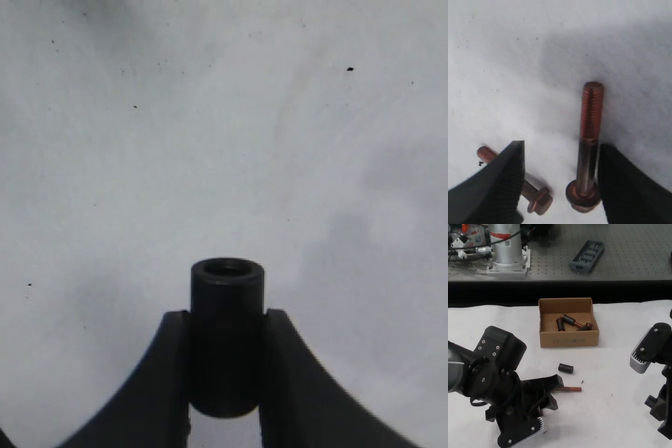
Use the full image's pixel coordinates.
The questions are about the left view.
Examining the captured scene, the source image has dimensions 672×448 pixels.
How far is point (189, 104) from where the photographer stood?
0.761 feet

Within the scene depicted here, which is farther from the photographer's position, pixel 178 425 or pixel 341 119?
pixel 341 119

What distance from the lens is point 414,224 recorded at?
0.243 metres

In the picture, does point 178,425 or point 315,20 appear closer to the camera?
point 178,425

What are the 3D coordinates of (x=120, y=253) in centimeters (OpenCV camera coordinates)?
(-5.4, 1.5, 23.9)

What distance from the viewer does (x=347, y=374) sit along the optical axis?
25.1 centimetres

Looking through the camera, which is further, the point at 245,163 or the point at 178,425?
the point at 245,163

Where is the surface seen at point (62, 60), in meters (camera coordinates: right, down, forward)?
(-0.081, -0.082, 0.227)

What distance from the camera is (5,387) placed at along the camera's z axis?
0.243 m

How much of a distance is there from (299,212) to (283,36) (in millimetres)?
90

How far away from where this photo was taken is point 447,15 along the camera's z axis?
23.2cm

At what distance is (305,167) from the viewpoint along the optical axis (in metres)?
0.238

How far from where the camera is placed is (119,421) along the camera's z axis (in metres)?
0.073

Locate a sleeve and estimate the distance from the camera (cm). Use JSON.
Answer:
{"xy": [228, 280], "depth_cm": 10.9}

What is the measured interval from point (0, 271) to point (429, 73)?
243 mm

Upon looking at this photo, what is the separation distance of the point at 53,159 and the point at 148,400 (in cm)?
18.1

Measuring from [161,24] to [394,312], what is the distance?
0.193m

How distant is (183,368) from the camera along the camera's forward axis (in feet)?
0.298
